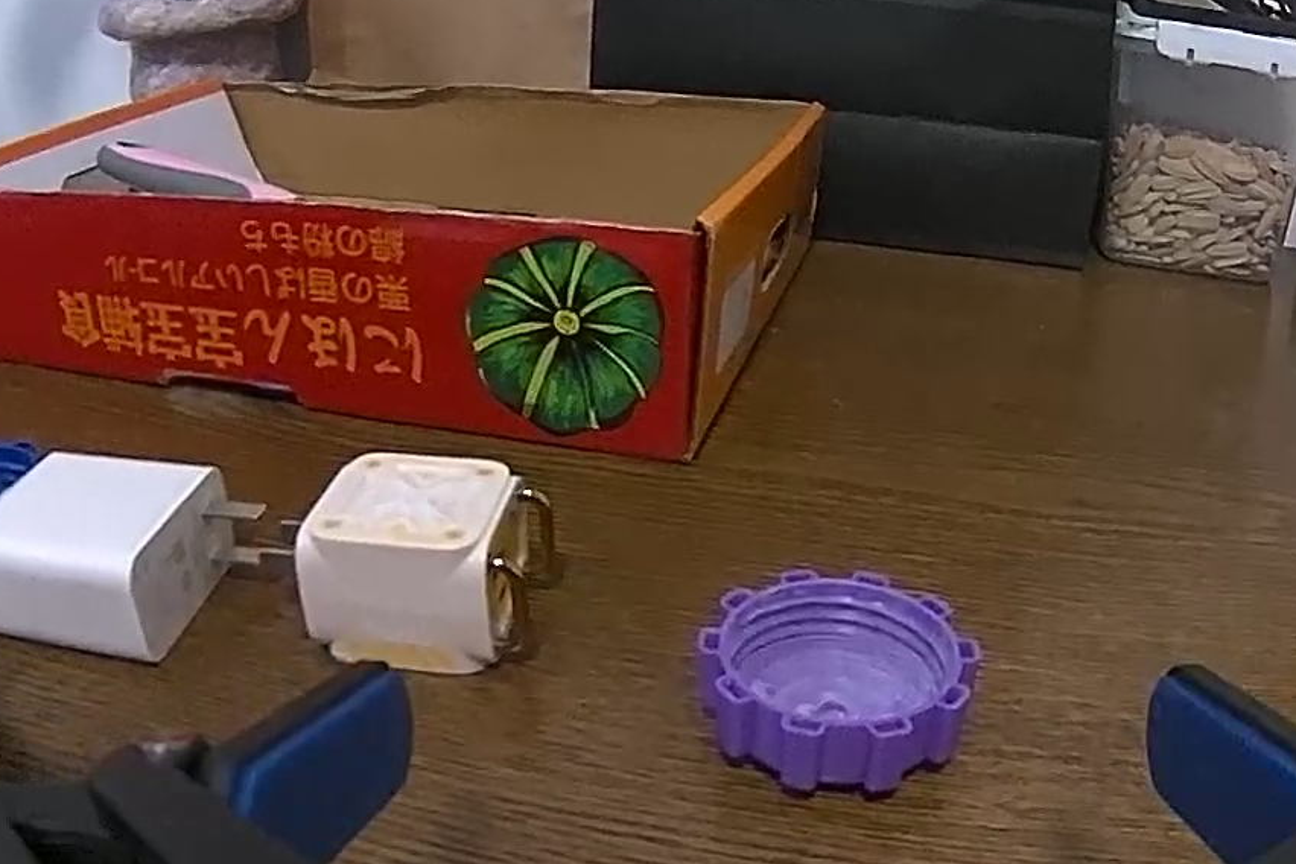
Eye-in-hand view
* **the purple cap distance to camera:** 218 mm
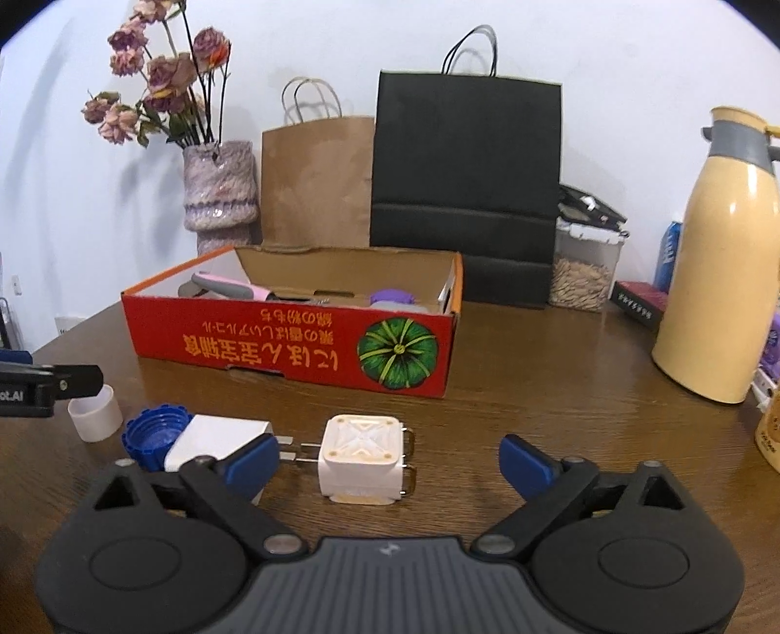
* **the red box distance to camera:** 274 mm
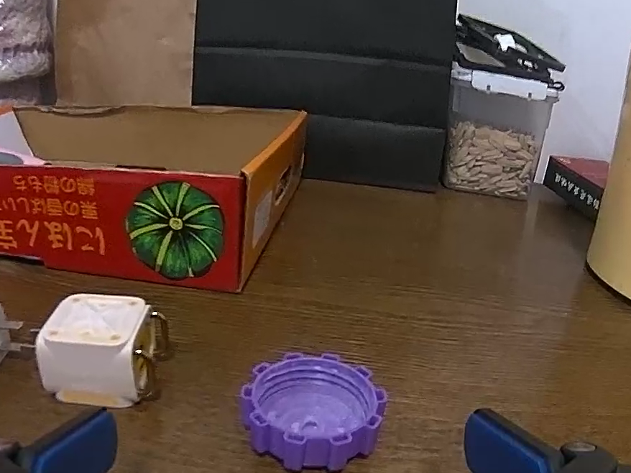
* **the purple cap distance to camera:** 199 mm
